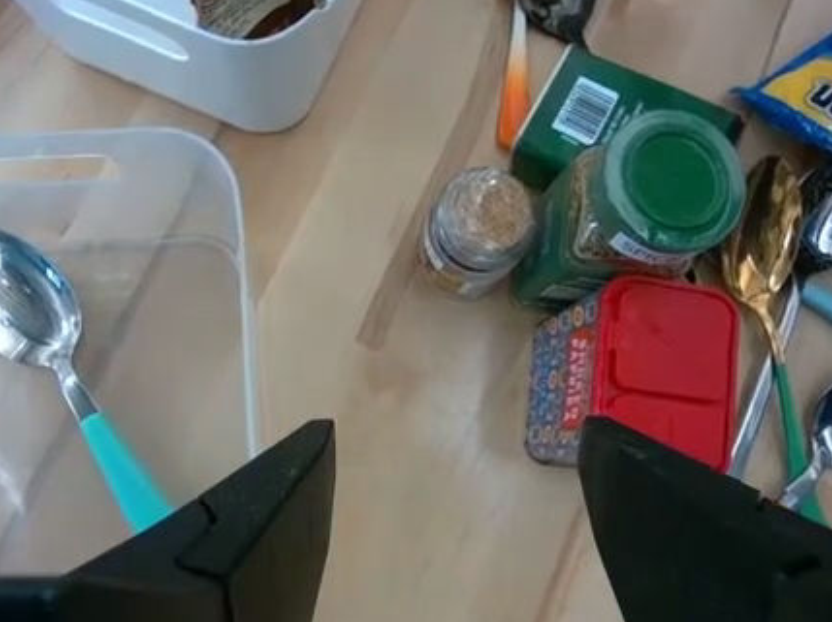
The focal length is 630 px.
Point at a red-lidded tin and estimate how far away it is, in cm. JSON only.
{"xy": [635, 353], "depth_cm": 20.0}
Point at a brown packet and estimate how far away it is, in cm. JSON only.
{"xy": [251, 8], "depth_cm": 23.0}
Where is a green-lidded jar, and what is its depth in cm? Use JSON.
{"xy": [642, 202], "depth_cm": 18.1}
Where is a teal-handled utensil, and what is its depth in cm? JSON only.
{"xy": [14, 289], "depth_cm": 23.6}
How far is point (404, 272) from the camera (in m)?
0.280
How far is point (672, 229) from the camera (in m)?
0.182
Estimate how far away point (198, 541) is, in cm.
6.4
